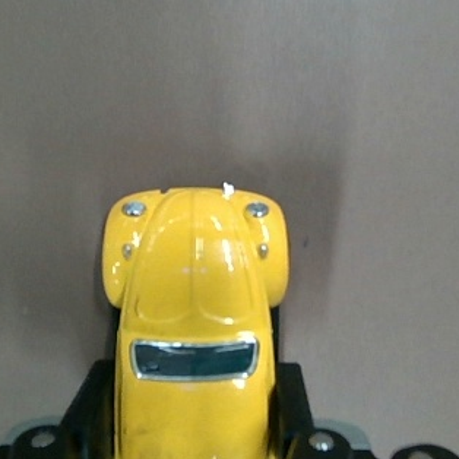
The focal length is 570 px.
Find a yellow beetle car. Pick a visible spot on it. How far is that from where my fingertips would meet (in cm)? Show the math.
Where the fingertips would meet: pixel (200, 393), depth ≈ 16.4 cm
Yellow beetle car: pixel (192, 347), depth ≈ 12.4 cm
Forward = object depth − fingertip depth = 12.4 − 16.4 = -4.0 cm
Right of the fingertips ≈ 0.1 cm
Down from the fingertips ≈ -2.5 cm
Straight-line distance = √(forward² + right² + down²) = √((-4.0)² + 0.1² + (-2.5)²) = 4.7 cm
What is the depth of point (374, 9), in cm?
15.8
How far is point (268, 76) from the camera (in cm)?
15.6
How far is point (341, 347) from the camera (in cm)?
16.6
